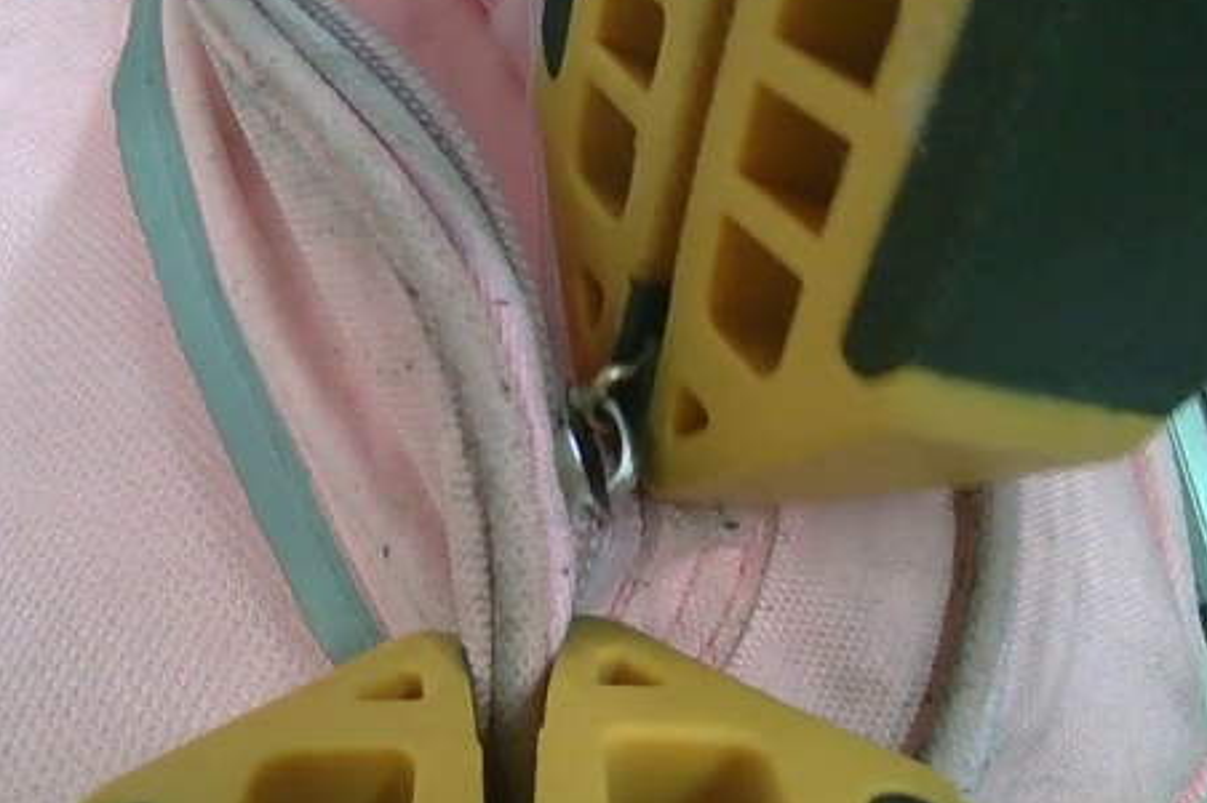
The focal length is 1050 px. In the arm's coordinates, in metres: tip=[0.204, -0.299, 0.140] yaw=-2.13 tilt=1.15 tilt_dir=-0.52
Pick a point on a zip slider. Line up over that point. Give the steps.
Zip slider: pixel (596, 441)
Spot straight below the gripper: (517, 689)
Offset right in the picture: about 0.009 m
Offset up in the picture: about 0.022 m
Picture right, in the arm's axes = (cos(yaw), sin(yaw)) = (cos(-2.13), sin(-2.13)) = (-0.531, -0.848)
Picture up, in the arm's axes = (-sin(yaw), cos(yaw)) = (0.848, -0.531)
Move = offset right * picture right + offset up * picture up = 0.009 * (-0.531, -0.848) + 0.022 * (0.848, -0.531) = (0.014, -0.019) m
Target = tip + move = (0.204, -0.299) + (0.014, -0.019) = (0.218, -0.318) m
Length of the move = sqrt(0.014^2 + (-0.019)^2) = 0.024 m
Lined up before moving (within 0.02 m)? 0.024 >= 0.02, so no
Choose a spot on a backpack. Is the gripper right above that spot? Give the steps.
Backpack: pixel (188, 414)
Spot straight below the gripper: (517, 689)
Offset right in the picture: about -0.049 m
Offset up in the picture: about 0.050 m
Picture right, in the arm's axes = (cos(yaw), sin(yaw)) = (cos(-2.13), sin(-2.13)) = (-0.531, -0.848)
Picture up, in the arm's axes = (-sin(yaw), cos(yaw)) = (0.848, -0.531)
Move = offset right * picture right + offset up * picture up = -0.049 * (-0.531, -0.848) + 0.050 * (0.848, -0.531) = (0.068, 0.015) m
Target = tip + move = (0.204, -0.299) + (0.068, 0.015) = (0.272, -0.284) m
Length of the move = sqrt(0.068^2 + 0.015^2) = 0.070 m
Lined up (within 0.02 m)? 0.070 >= 0.02, so no
